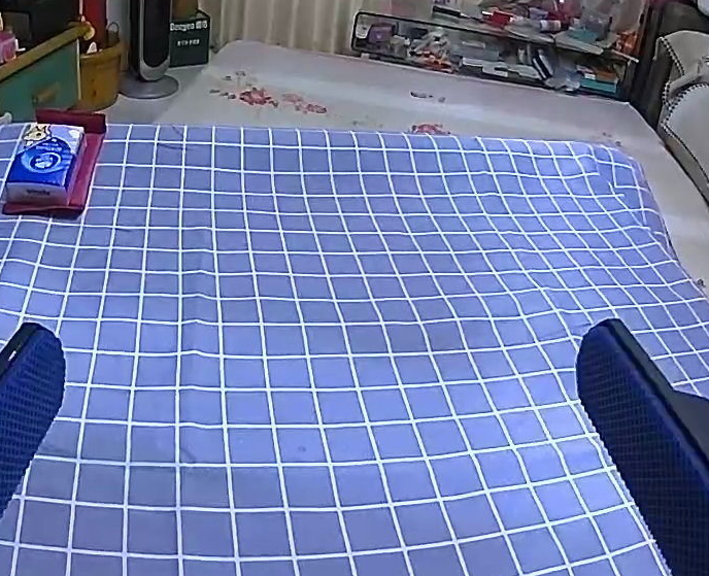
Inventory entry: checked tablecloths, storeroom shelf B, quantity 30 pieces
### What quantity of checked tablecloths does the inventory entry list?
30 pieces

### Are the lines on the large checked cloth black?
No, they are white.

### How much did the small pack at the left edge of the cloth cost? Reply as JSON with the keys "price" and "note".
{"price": null, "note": "The price can't be told from the photo."}

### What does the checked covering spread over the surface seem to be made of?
Fabric

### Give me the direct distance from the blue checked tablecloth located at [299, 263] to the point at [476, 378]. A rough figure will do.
6 inches.

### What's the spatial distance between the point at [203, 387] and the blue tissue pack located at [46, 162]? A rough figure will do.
10 inches.

